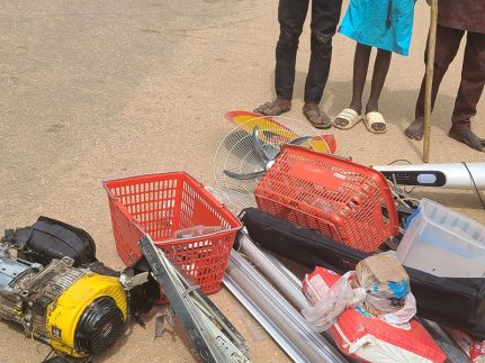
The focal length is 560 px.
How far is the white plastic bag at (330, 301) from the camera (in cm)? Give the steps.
Endpoints: (303, 315), (354, 272)
Real size ≈ 27.4 cm
Apparent size = √((354 − 303)² + (315 − 272)²) = 67 px
Distance = focal length × real size / apparent size = 560 × 27.4 / 67 = 229.0 cm
